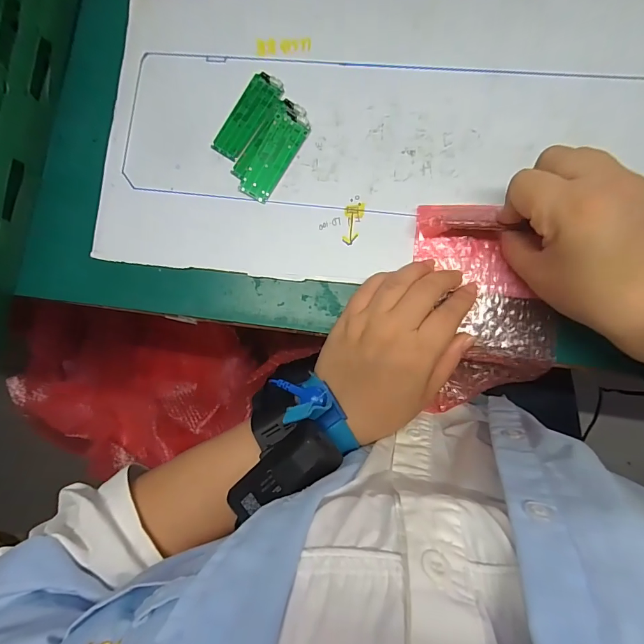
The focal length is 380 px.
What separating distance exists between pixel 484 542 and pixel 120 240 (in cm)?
32.6

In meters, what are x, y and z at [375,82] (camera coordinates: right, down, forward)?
(0.042, -0.189, 0.300)

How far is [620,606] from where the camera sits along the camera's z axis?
12.7 cm

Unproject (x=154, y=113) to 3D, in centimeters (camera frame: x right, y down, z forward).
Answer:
(-14.1, -17.6, 32.0)

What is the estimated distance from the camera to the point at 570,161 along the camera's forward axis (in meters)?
0.216

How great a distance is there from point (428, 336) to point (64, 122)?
366mm

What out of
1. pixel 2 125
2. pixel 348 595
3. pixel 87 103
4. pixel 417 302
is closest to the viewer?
pixel 348 595

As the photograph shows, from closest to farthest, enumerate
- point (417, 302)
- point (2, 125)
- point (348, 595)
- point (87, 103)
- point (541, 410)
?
point (348, 595)
point (417, 302)
point (2, 125)
point (87, 103)
point (541, 410)

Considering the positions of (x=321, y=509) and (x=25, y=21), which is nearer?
(x=321, y=509)

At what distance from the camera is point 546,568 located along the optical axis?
0.137 metres

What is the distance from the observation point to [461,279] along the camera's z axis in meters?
0.281

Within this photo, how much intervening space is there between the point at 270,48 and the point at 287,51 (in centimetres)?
1.5

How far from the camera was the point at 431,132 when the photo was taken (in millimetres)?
295

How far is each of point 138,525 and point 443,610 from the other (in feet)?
0.656

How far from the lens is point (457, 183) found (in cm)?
29.0

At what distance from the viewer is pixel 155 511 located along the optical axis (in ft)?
0.833

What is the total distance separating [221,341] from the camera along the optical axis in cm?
92.4

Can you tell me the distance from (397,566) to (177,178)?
0.310 meters

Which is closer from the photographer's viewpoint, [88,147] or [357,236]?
[357,236]

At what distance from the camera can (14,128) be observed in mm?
297

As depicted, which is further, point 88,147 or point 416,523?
point 88,147

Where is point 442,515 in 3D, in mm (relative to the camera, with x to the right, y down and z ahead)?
(51, 81, 160)

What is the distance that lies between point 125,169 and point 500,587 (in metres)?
0.371
